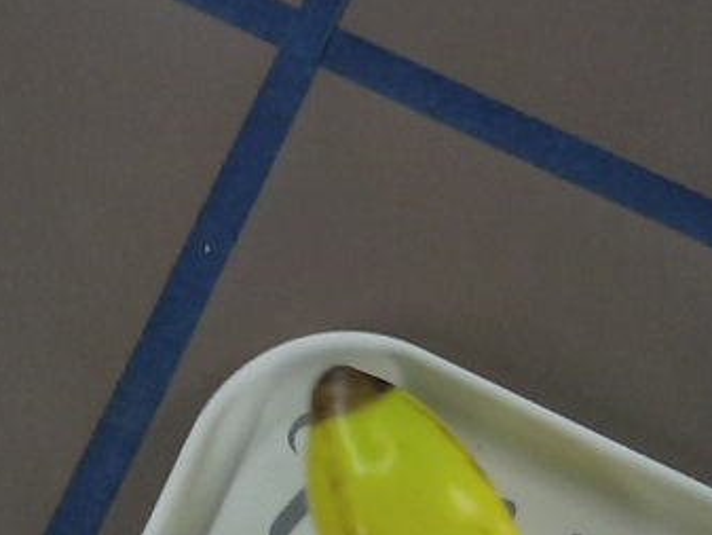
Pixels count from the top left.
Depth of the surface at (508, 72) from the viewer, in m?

0.221

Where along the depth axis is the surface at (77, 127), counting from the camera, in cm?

21.6

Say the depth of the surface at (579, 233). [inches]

8.5

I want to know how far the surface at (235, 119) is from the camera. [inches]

8.6

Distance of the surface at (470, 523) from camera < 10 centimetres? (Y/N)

N

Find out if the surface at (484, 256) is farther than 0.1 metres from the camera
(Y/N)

Y

